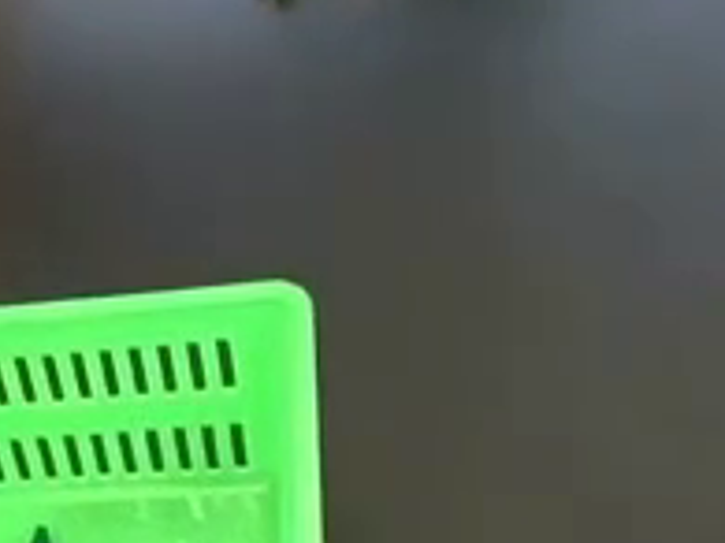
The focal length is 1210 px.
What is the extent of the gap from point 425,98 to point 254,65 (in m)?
0.067

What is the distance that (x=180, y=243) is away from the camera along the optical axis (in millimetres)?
380

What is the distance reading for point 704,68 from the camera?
42.6cm

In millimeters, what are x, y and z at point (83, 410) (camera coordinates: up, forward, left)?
(-33, 285, 68)

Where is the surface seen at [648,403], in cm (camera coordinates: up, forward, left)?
(-3.4, 32.1, -6.9)

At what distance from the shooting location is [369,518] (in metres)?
0.298

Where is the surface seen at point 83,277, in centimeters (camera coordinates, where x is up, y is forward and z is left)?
(-0.1, 37.0, 8.7)

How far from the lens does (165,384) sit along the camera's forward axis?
28.3 cm

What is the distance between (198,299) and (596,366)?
0.377 feet

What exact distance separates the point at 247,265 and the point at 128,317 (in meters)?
0.100

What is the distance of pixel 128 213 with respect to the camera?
15.47 inches

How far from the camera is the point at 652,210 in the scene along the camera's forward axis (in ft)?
1.234

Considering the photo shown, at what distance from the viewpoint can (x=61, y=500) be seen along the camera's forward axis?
0.980 ft

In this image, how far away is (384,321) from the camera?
0.348 meters

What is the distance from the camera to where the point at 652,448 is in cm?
31.0
